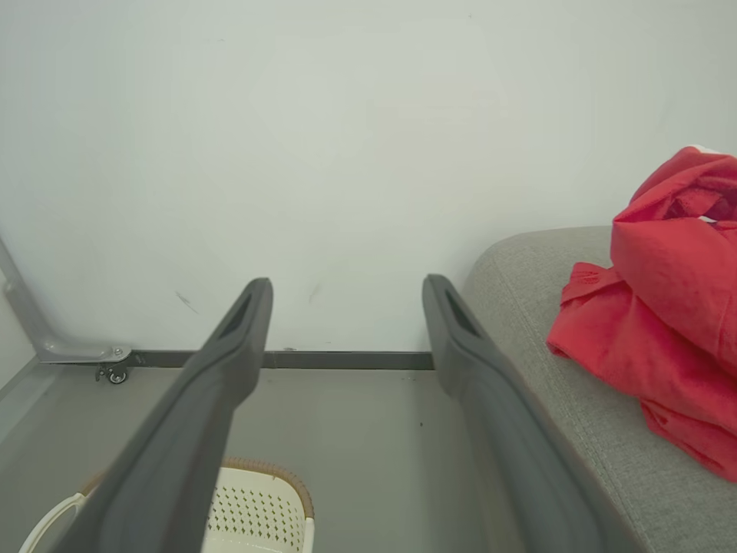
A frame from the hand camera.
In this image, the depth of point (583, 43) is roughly 19.1 in.
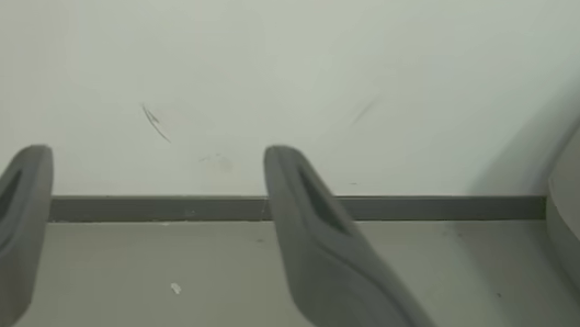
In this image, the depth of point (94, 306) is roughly 24.8 in.
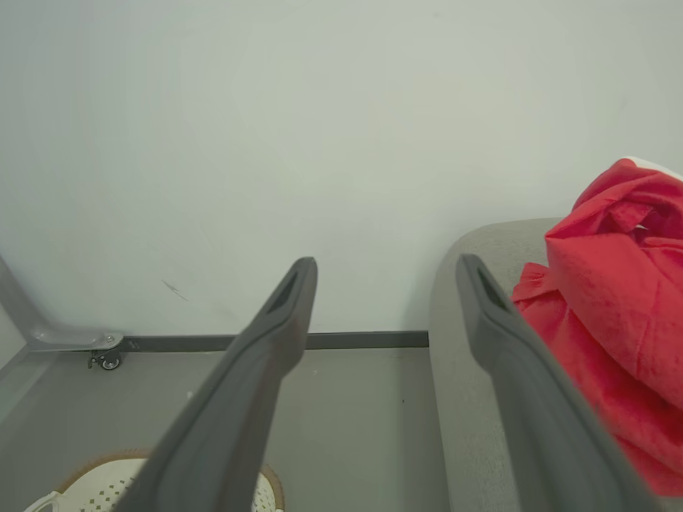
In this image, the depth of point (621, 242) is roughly 7.8 in.
